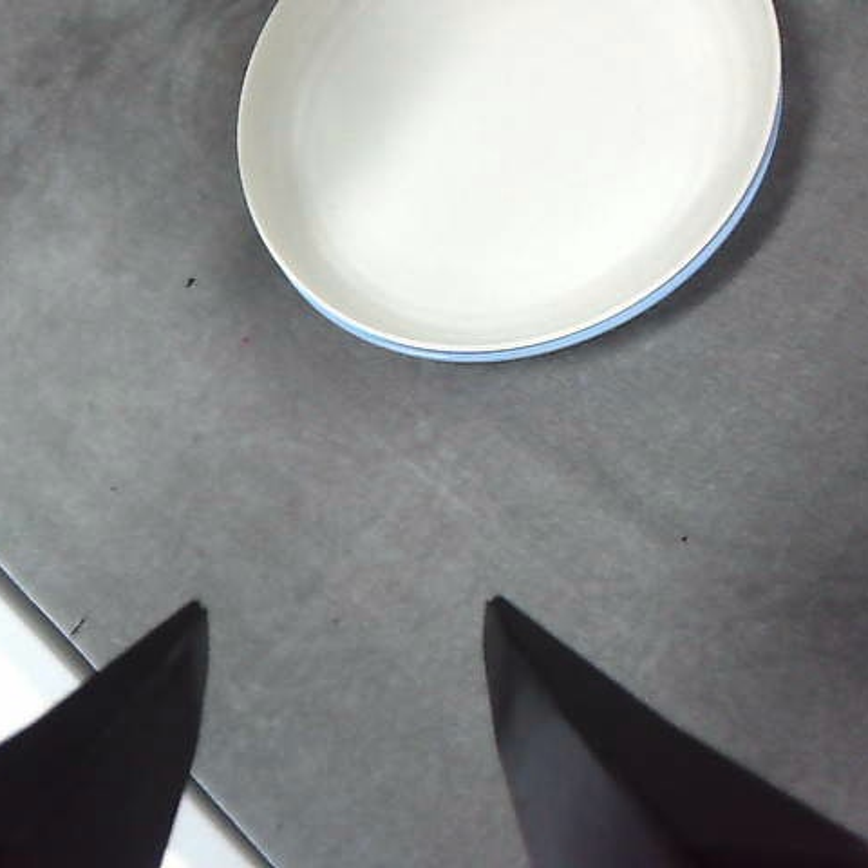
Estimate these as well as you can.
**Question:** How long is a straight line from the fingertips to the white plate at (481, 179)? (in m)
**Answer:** 0.251

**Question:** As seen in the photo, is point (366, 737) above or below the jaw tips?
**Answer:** below

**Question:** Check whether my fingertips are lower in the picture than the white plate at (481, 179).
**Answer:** yes

